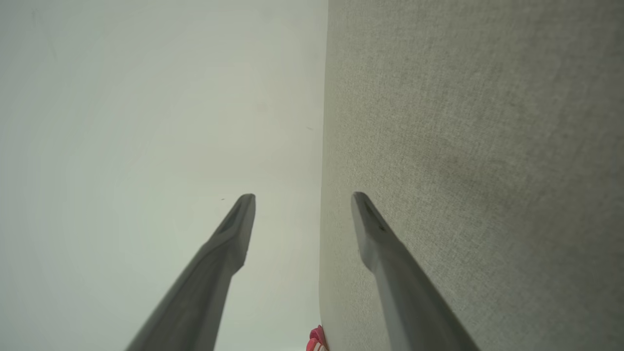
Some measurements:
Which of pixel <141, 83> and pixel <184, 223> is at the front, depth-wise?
In this photo, of pixel <141, 83> and pixel <184, 223>, the one closer to the camera is pixel <141, 83>.

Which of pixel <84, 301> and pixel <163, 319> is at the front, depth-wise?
In this photo, of pixel <84, 301> and pixel <163, 319>, the one closer to the camera is pixel <163, 319>.

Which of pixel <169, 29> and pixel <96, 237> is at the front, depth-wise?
In this photo, of pixel <169, 29> and pixel <96, 237>, the one closer to the camera is pixel <169, 29>.

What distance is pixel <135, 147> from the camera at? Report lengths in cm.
The picture puts pixel <135, 147> at a depth of 51.8 cm.

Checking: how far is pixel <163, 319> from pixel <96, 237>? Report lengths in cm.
Measured point to point, pixel <163, 319> and pixel <96, 237> are 74.6 cm apart.

